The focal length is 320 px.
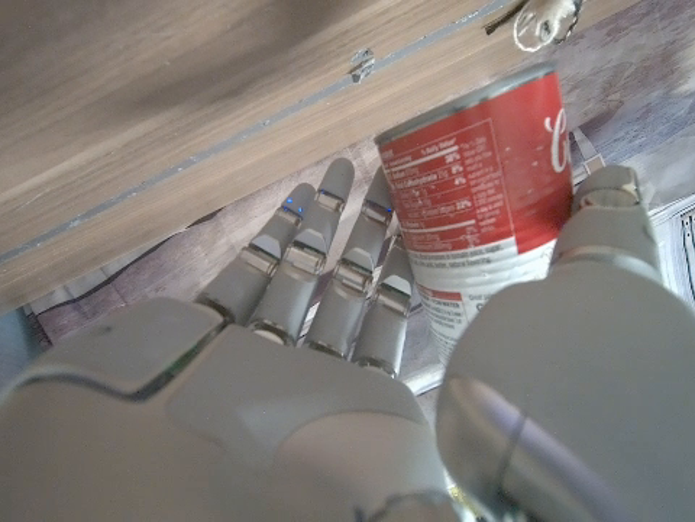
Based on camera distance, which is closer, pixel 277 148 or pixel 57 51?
pixel 57 51

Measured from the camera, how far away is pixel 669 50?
497mm

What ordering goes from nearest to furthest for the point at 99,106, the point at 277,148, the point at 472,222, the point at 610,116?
the point at 472,222
the point at 99,106
the point at 277,148
the point at 610,116

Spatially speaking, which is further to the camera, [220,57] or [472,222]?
[220,57]

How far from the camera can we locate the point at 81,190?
0.213 meters

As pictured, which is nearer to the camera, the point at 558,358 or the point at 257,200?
the point at 558,358

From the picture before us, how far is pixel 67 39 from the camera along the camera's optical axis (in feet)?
0.343

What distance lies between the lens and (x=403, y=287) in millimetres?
127

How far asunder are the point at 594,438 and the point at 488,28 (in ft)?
1.045

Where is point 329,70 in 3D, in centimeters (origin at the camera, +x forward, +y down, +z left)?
(21.8, -11.7, 1.2)

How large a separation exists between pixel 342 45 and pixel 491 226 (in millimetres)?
152

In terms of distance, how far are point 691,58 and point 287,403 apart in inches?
29.14

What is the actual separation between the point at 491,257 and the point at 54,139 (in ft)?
0.641

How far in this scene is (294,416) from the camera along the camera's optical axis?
6.0 centimetres

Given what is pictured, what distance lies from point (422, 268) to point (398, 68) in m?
0.221

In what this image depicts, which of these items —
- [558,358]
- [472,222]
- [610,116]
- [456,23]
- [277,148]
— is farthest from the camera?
[610,116]

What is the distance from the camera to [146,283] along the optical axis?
0.544 meters

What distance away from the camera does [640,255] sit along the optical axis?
0.072 meters

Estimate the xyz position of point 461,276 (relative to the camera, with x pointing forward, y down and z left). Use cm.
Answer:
(11.0, 0.5, -3.8)

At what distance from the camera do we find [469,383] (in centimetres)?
5.2

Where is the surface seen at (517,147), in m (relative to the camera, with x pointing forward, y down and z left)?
(0.092, -0.029, -0.048)

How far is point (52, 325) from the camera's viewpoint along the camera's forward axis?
1.734 ft

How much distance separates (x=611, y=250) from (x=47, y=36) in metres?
0.167
